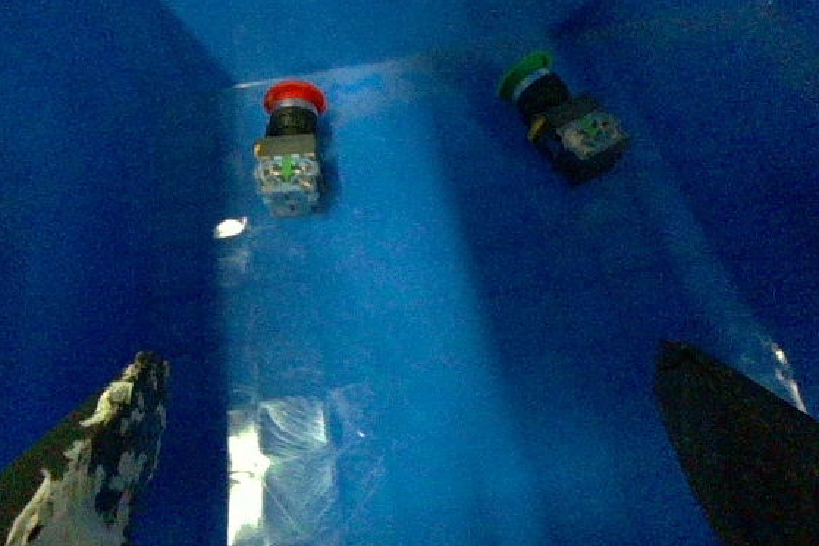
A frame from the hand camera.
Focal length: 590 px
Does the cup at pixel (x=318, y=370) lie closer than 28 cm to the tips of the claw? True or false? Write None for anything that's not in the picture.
None
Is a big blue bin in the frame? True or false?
true
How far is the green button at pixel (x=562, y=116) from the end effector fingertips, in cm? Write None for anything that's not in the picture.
27.2
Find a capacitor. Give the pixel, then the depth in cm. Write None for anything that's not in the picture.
None
